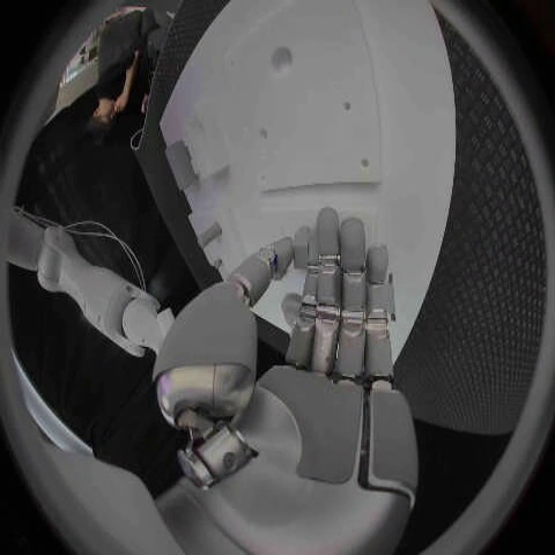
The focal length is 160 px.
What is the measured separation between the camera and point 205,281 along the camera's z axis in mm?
530

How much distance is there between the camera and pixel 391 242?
0.100 meters

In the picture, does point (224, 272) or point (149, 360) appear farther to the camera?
point (149, 360)

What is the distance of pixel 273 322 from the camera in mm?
324

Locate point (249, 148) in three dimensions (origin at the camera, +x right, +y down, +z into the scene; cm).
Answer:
(-3.0, -9.9, 12.8)

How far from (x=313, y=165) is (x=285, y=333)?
0.294 metres

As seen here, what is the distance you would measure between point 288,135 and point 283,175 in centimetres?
2.7

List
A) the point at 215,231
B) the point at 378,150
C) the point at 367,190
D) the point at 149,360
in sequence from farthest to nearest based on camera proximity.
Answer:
the point at 149,360 → the point at 215,231 → the point at 367,190 → the point at 378,150

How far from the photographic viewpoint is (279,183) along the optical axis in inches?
4.93

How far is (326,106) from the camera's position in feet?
0.242

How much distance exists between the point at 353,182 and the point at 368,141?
24 mm

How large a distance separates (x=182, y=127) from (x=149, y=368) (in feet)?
4.426

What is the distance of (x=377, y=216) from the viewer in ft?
0.325

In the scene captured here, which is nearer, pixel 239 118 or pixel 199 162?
pixel 239 118

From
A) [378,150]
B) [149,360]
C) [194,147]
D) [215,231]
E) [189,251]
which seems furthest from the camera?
[149,360]

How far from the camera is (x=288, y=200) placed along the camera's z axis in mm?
139

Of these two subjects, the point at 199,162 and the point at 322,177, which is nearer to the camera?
the point at 322,177

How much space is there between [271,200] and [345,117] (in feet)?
0.310

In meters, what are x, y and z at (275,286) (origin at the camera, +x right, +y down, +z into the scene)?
(-0.007, 0.010, 0.235)

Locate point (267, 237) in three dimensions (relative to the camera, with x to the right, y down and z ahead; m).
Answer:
(-0.015, -0.038, 0.180)

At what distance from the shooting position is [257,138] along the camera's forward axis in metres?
0.114

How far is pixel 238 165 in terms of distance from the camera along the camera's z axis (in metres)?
0.148

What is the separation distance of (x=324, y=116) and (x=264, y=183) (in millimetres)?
72
